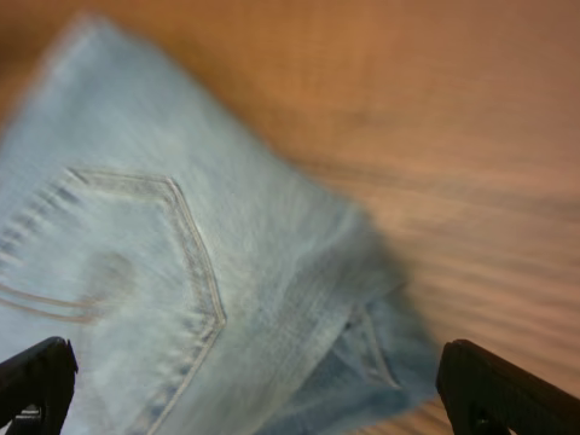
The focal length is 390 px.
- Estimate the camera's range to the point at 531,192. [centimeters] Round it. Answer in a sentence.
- The point at 531,192 appears at a camera distance of 18 centimeters.
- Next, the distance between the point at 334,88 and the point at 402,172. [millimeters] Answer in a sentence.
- The direct distance between the point at 334,88 and the point at 402,172 works out to 59 millimeters.
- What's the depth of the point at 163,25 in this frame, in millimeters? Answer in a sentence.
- Looking through the camera, the point at 163,25 is about 246 millimeters away.
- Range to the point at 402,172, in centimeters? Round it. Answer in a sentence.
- Along the camera's viewing axis, the point at 402,172 is 20 centimeters out.
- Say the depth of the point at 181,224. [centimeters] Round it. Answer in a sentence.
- The distance between the lens and the point at 181,224 is 17 centimeters.
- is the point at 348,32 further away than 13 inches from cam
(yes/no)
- no
